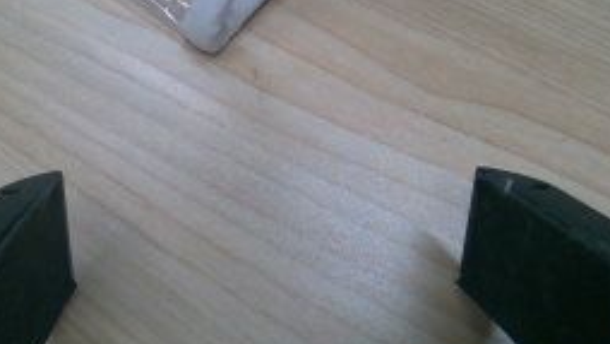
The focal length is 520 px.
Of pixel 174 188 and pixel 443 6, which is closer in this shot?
pixel 174 188

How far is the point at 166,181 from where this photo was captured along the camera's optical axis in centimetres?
12.0

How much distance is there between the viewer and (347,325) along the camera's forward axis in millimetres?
112

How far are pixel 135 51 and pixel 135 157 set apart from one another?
0.032 m

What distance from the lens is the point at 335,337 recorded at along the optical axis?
111 mm

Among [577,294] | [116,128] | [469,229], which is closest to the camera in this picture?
[577,294]

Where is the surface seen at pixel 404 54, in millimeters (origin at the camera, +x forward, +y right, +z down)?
(144, 26, -31)

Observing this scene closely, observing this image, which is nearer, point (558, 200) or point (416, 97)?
point (558, 200)

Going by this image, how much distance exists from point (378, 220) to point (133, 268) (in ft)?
0.185

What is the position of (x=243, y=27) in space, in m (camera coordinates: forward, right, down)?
(0.141, -0.017, -0.039)

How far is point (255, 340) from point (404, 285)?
0.034 meters

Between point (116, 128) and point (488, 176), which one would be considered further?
point (116, 128)

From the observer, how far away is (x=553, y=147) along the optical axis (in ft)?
0.449

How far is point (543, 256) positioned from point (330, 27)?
88mm

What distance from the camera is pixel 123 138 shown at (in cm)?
12.4

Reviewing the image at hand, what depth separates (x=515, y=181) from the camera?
8.9 cm

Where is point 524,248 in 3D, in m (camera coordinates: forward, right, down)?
(0.083, 0.032, 0.011)

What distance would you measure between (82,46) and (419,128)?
0.090 metres

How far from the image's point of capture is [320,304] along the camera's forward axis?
4.46 inches

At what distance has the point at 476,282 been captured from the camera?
0.097 m

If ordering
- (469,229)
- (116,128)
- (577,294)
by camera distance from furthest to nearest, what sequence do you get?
(116,128) > (469,229) > (577,294)

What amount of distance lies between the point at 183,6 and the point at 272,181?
2.27 inches

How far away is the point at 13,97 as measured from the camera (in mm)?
124
